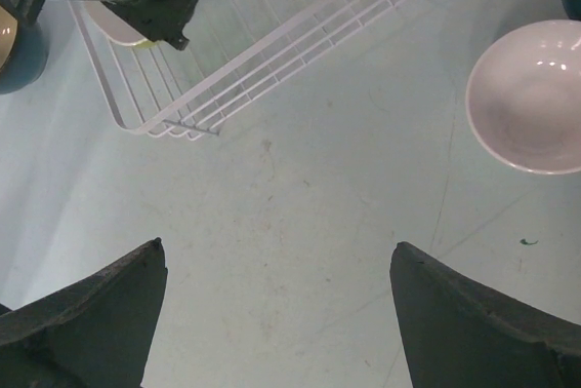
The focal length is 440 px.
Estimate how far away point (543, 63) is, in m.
0.335
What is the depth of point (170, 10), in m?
0.296
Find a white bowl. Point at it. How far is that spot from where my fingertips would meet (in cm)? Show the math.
Where the fingertips would meet: pixel (276, 249), depth ≈ 14.9 cm
White bowl: pixel (556, 97), depth ≈ 34.5 cm
Forward = object depth - fingertip depth = 34.5 - 14.9 = 19.6 cm
Right of the fingertips ≈ 21.8 cm
Down from the fingertips ≈ -9.7 cm
Distance = √(forward² + right² + down²) = √(19.6² + 21.8² + (-9.7)²) = 30.9 cm
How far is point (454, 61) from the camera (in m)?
0.379
